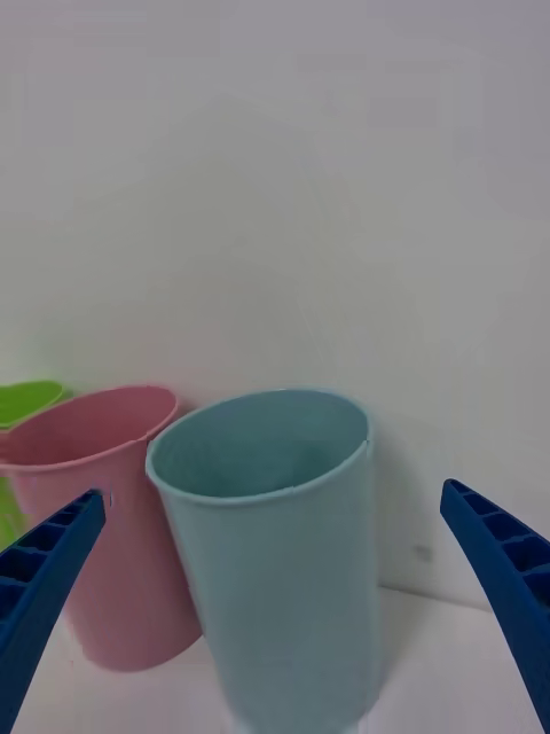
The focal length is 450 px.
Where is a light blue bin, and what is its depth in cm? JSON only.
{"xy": [274, 531], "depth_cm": 26.4}
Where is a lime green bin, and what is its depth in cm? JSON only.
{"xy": [16, 398], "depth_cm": 56.9}
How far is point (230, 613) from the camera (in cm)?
29.9
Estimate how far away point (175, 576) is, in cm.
40.0
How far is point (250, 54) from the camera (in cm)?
34.3
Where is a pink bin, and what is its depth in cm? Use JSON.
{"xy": [134, 594], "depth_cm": 38.2}
